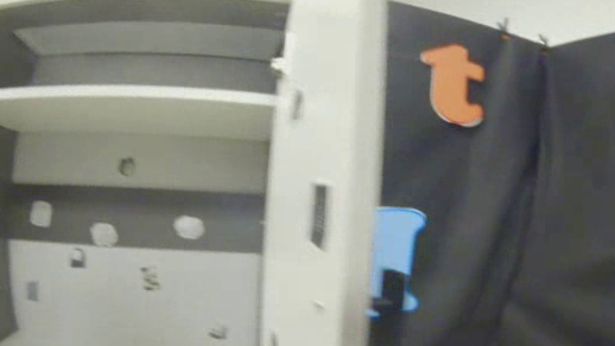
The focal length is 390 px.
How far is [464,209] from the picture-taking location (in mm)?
980

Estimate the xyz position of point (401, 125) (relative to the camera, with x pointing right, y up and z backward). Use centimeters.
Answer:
(24.9, 15.1, -98.9)

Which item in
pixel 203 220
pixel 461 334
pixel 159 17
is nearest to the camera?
pixel 159 17

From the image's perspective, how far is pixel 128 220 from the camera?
647 millimetres

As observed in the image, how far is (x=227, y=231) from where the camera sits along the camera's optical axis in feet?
2.29

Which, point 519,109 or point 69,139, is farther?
point 519,109

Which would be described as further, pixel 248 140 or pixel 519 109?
pixel 519 109

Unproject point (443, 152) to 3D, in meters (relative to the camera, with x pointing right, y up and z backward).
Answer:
(0.371, 0.073, -0.997)

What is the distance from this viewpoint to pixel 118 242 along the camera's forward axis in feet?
2.09

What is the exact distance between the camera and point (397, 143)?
981 millimetres

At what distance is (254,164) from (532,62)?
3.142 ft

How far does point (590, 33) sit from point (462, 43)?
1.476ft

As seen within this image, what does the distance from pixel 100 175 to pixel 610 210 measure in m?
1.13

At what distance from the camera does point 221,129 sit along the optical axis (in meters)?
0.63

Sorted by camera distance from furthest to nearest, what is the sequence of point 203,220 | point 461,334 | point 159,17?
1. point 461,334
2. point 203,220
3. point 159,17

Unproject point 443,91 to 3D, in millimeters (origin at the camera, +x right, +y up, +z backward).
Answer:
(376, 273, -1009)

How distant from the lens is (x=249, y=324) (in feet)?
2.25

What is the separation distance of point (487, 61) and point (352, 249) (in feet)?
3.60

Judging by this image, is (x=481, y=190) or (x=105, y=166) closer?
(x=105, y=166)

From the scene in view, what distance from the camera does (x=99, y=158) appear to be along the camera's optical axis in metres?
0.64

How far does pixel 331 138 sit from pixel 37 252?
2.206 ft

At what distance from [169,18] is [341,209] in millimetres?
523

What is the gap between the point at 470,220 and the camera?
3.173 ft
